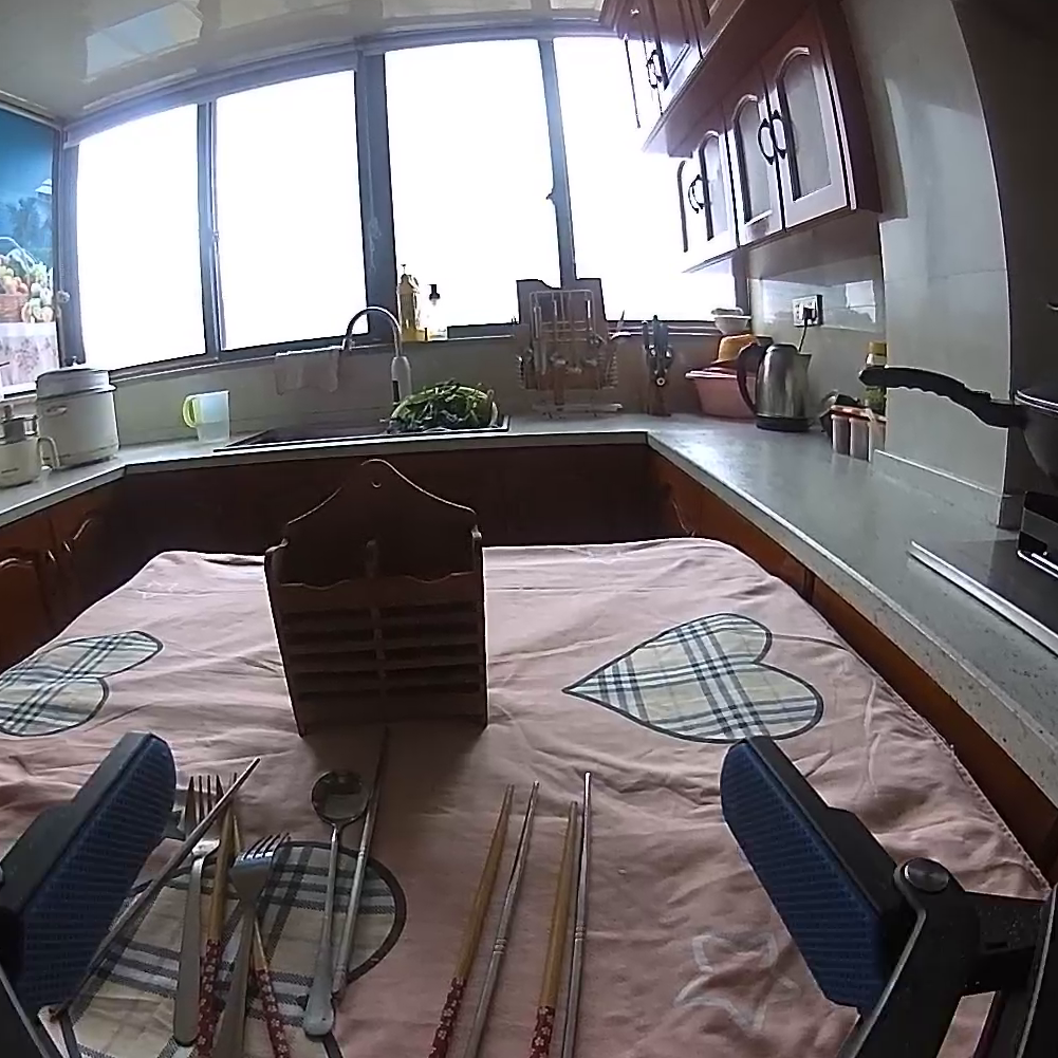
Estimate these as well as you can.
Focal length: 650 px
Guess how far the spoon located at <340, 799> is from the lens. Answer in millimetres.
Around 364 millimetres.
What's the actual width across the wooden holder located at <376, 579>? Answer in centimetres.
Around 14.5 centimetres.
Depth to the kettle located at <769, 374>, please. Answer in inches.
Around 58.6 inches.
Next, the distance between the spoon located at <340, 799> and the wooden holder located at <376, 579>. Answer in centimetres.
Around 14.7 centimetres.
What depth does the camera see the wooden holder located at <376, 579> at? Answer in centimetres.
Around 43.5 centimetres.
